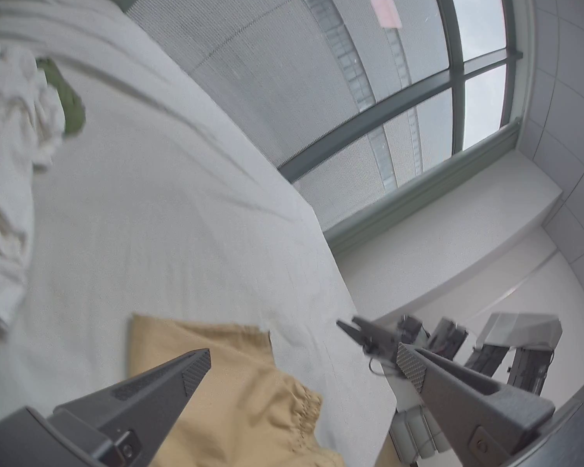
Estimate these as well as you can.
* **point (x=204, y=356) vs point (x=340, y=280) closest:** Point (x=204, y=356)
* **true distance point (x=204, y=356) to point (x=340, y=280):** 1066 millimetres
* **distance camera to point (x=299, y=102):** 1145 millimetres
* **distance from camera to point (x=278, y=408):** 208 millimetres
